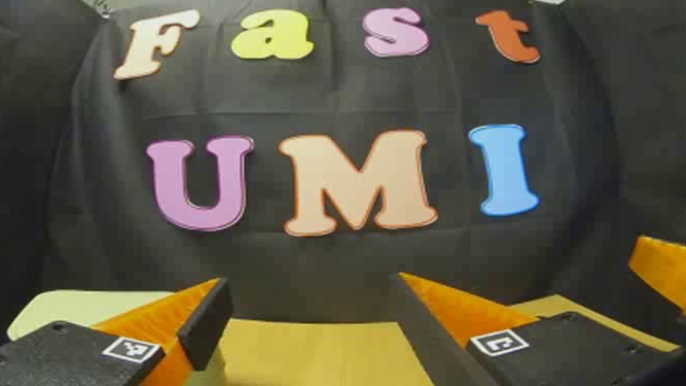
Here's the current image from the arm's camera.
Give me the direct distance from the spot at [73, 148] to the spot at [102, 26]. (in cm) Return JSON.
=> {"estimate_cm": 57.1}
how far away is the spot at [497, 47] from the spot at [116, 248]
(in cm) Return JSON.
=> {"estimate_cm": 132.6}
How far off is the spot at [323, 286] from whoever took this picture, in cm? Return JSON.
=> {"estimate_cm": 76.3}
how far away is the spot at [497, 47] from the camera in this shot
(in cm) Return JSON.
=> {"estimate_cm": 80.3}
